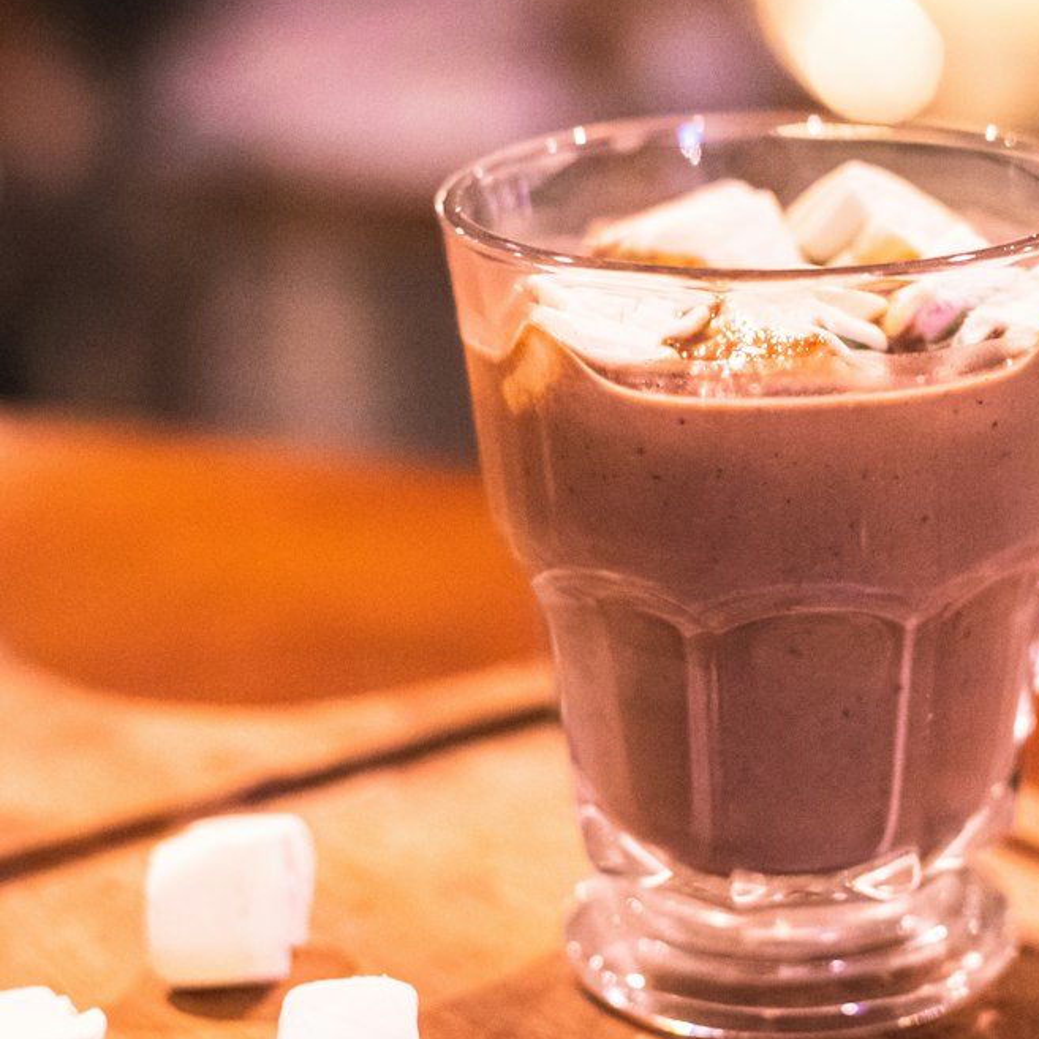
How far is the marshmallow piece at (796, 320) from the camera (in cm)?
47.1
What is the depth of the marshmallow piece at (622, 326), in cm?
47.7
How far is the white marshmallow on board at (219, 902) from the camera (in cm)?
50.2
